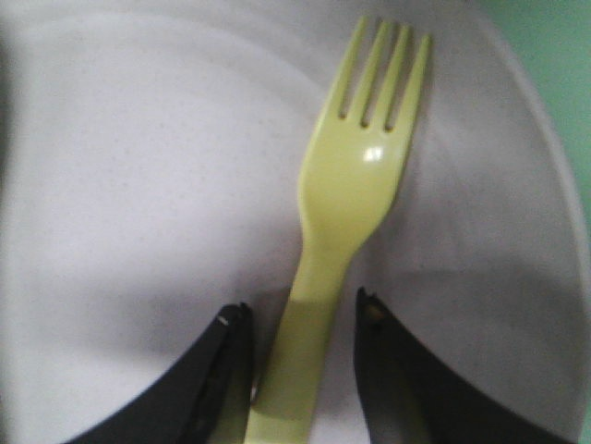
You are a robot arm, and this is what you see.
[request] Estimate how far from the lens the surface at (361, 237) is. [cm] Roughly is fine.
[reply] 11 cm.
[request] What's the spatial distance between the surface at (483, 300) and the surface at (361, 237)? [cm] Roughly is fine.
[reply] 4 cm.
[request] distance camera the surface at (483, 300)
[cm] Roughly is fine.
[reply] 12 cm.
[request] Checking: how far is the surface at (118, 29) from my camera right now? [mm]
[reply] 118 mm.
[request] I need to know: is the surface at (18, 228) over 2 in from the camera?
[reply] Yes.
